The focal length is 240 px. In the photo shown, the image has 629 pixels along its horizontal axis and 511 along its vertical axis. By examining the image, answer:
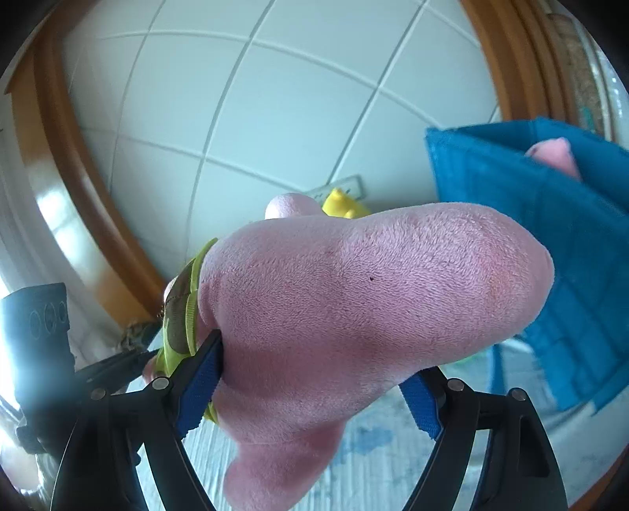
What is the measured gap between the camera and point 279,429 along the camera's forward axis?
89mm

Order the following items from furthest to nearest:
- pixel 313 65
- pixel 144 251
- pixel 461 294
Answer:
pixel 144 251
pixel 313 65
pixel 461 294

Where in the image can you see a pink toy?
(550, 151)

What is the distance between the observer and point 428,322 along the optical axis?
70mm

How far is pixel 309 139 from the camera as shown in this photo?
671 millimetres

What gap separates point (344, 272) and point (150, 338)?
106.6cm

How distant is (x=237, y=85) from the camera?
564mm

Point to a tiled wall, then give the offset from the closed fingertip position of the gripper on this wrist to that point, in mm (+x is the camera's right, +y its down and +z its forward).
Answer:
(275, 118), offset (-104, -489, 502)

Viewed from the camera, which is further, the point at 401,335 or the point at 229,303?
the point at 229,303

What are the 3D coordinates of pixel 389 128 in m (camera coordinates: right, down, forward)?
(0.249, -0.436, 0.642)

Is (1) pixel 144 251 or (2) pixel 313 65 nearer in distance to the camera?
(2) pixel 313 65

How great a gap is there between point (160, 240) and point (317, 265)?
98.3 centimetres

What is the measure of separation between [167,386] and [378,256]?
0.09 m

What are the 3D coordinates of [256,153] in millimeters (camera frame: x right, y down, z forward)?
(-169, -360, 692)

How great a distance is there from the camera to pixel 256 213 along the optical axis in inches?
31.68

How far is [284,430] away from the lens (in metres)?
0.09

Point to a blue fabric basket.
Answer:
(550, 236)

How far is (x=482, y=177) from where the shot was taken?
271mm

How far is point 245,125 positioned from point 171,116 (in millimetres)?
278

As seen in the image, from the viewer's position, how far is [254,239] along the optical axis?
11.5 cm
